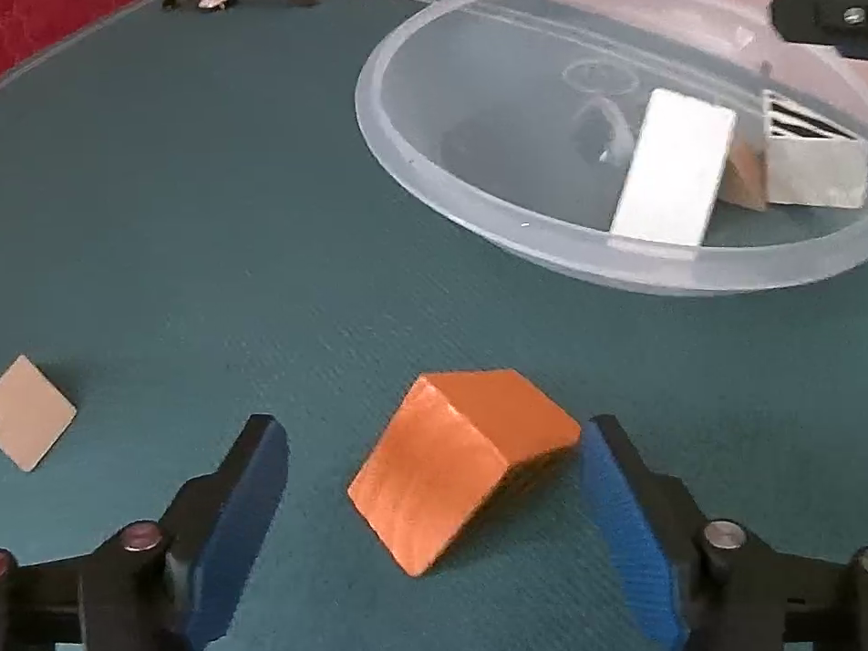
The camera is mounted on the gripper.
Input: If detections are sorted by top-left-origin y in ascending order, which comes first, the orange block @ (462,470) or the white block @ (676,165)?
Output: the white block
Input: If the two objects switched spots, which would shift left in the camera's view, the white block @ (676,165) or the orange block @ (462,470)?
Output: the white block
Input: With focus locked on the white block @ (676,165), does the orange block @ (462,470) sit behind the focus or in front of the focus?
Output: in front of the focus
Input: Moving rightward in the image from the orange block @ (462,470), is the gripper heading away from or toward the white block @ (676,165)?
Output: toward
